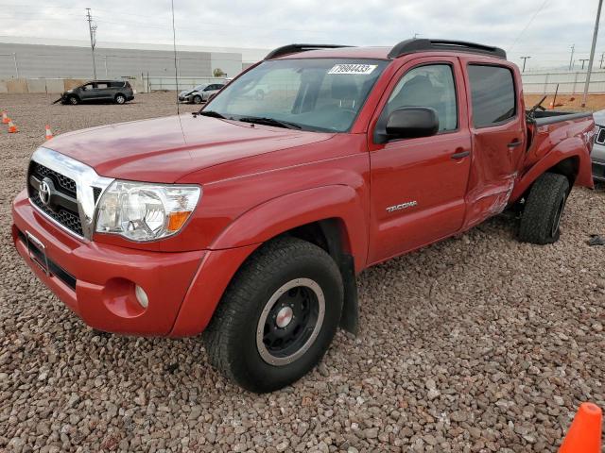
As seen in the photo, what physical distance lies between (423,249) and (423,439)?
245 centimetres

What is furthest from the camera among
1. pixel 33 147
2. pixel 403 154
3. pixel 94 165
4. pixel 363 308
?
pixel 33 147

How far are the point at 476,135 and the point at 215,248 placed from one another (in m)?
2.30

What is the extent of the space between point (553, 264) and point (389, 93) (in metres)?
2.54

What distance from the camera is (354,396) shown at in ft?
8.20

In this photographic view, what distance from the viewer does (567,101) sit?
2662cm

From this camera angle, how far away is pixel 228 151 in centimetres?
229

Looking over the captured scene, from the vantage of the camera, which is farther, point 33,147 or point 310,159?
point 33,147

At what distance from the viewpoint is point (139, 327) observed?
206cm

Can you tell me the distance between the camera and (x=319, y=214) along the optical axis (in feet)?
7.71

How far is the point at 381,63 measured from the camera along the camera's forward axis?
9.64ft

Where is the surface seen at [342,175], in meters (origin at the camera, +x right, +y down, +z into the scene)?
(0.21, -0.27, 2.49)

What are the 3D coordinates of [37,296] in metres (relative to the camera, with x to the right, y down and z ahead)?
(-1.94, 0.52, 3.42)

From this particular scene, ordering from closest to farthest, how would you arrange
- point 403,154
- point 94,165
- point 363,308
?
1. point 94,165
2. point 403,154
3. point 363,308

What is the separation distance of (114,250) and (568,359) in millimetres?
2657

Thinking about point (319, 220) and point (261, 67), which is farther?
point (261, 67)

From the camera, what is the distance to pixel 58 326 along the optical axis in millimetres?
3045

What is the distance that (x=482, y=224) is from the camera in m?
5.24

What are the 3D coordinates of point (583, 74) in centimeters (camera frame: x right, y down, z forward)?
(2194, -1191, 3641)

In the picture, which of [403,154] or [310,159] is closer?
[310,159]

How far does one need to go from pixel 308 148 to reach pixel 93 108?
2467cm

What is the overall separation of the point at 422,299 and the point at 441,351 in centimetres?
68

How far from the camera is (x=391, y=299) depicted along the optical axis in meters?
3.54
